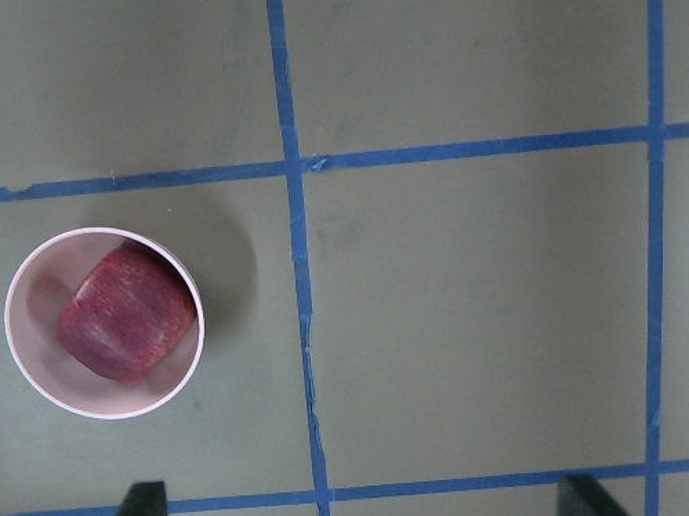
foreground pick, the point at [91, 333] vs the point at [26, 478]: the point at [91, 333]
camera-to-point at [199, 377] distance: 17.4 inches
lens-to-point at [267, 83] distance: 16.0 inches
